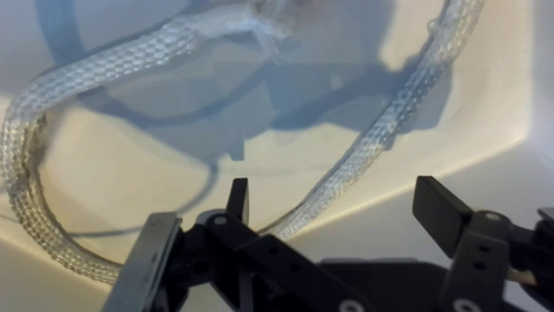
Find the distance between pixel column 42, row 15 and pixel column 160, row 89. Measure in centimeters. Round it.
around 6 centimeters
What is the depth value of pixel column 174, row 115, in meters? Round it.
around 0.17 meters
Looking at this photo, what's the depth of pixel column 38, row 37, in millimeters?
around 141 millimeters
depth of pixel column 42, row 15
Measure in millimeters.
around 136 millimeters
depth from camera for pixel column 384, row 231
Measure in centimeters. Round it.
around 23 centimeters
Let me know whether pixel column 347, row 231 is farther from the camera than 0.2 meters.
yes
